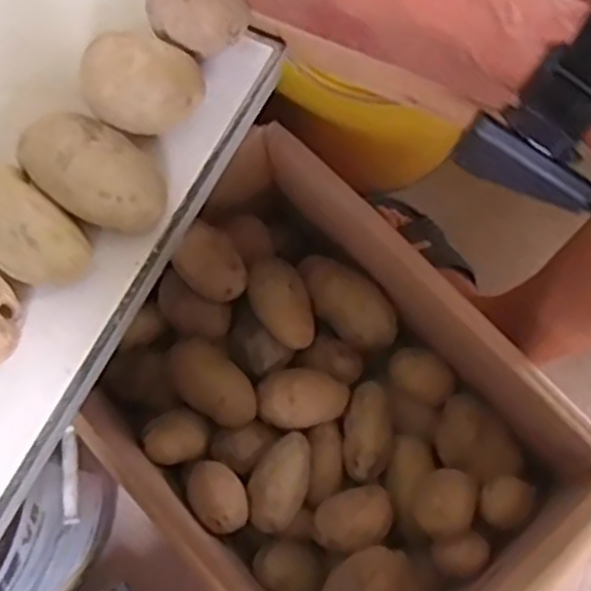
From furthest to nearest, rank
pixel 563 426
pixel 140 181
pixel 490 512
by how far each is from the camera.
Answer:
pixel 490 512
pixel 563 426
pixel 140 181

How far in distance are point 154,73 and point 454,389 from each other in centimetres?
40.5

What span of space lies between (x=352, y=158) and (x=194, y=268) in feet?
0.816

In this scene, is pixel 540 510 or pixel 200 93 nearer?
pixel 200 93

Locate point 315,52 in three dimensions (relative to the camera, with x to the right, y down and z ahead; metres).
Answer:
(0.013, -0.160, 0.505)

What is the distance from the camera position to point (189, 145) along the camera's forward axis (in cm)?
48.7

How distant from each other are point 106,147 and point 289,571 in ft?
1.368

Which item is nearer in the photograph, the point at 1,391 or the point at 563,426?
the point at 1,391

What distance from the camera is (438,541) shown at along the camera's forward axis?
64.9cm

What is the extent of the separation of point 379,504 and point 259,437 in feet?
0.398

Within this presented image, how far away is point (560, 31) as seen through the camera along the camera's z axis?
0.330 m

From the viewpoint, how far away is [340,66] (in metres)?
0.504

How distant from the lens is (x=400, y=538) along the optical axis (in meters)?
0.687

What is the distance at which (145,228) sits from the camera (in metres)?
0.455

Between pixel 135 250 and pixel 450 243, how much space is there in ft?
1.421

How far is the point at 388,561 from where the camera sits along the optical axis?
25.38 inches

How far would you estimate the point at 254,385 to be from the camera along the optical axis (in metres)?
0.701

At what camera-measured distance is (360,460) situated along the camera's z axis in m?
0.683

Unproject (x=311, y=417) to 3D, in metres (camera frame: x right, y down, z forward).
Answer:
(0.015, 0.106, 0.685)

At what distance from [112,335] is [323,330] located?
29.0 cm

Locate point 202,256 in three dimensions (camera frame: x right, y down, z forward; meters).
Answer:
(-0.079, -0.034, 0.674)

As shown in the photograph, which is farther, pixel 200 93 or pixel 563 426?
pixel 563 426

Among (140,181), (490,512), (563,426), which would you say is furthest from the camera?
(490,512)
